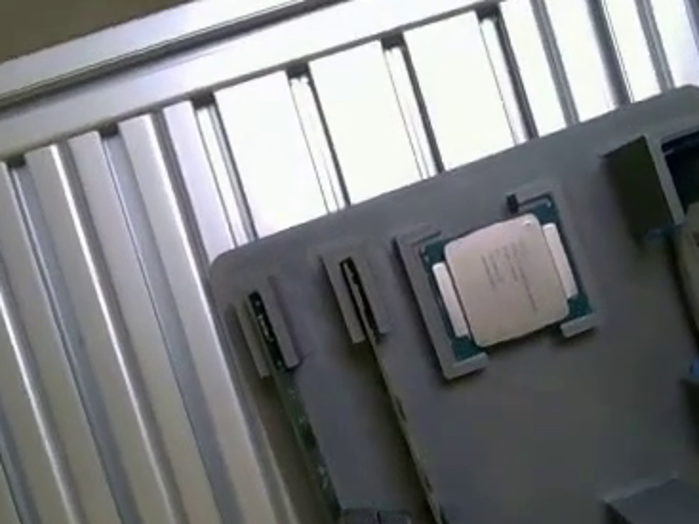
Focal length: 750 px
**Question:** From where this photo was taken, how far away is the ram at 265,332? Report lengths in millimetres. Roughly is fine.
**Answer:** about 272 millimetres

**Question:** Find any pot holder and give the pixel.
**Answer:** not in frame

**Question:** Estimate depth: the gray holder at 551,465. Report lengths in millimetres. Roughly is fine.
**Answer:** about 293 millimetres

